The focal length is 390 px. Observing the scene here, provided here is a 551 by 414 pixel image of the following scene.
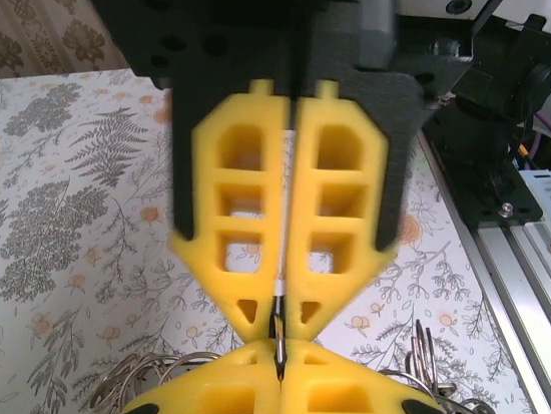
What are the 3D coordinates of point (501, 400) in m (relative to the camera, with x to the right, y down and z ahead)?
(0.156, 0.133, 0.264)

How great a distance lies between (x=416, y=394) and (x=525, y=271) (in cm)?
32.8

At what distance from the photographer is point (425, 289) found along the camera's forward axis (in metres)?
0.325

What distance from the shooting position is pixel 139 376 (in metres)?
0.290

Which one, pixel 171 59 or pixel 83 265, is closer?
pixel 171 59

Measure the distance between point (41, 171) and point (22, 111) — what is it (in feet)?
0.507

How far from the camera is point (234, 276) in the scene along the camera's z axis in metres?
0.091

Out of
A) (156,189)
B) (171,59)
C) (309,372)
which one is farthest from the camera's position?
(156,189)

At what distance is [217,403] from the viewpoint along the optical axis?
2.87 inches

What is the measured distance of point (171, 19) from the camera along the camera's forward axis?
0.091 m

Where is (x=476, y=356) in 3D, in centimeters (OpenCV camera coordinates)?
(14.9, 11.1, 28.5)

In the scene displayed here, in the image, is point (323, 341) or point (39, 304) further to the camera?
point (39, 304)

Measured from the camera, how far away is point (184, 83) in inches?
3.46

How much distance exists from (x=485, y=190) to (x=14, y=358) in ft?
1.452

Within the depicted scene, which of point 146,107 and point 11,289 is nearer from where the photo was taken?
point 11,289

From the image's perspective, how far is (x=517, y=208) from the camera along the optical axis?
366 mm

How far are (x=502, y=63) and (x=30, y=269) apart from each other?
45.2 centimetres

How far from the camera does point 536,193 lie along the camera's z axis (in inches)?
15.32

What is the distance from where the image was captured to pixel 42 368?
0.299 m

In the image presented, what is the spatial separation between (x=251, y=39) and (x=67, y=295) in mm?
331

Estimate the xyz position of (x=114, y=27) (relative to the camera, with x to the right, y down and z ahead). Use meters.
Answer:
(-0.039, -0.043, 0.095)

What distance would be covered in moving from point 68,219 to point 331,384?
1.325 feet

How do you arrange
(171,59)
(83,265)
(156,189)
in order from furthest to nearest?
(156,189)
(83,265)
(171,59)
